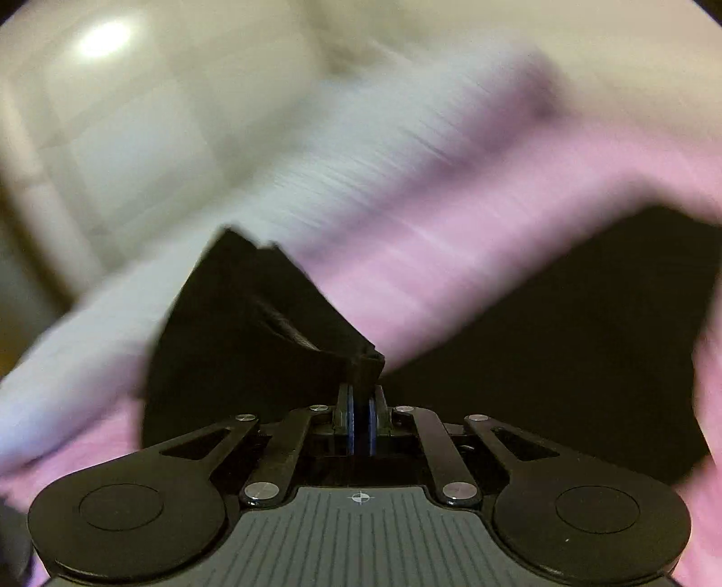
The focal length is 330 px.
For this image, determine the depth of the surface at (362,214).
52 cm
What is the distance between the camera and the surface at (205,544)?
4 cm
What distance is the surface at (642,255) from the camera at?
23 cm
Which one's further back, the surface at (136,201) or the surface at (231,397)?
the surface at (136,201)
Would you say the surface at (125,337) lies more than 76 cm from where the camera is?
no
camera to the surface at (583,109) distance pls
64 cm
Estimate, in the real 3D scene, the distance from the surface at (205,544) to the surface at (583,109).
106 cm
